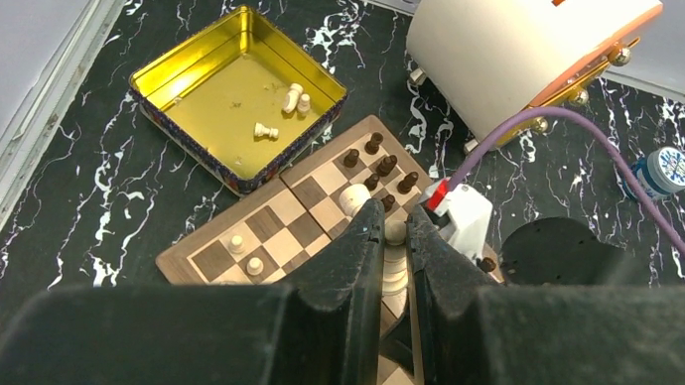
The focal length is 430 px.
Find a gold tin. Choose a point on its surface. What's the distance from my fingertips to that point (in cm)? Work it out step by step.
Where the fingertips would meet: pixel (394, 212), depth ≈ 14.9 cm
Gold tin: pixel (211, 87), depth ≈ 51.3 cm
Ahead = object depth - fingertip depth = 51.3 - 14.9 = 36.4 cm
Right of the fingertips ≈ -22.5 cm
Down from the fingertips ≈ -10.5 cm
Total distance = √(ahead² + right² + down²) = √(36.4² + (-22.5)² + (-10.5)²) = 44.1 cm
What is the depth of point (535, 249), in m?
0.24
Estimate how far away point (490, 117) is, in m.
0.47
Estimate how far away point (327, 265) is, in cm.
8.9
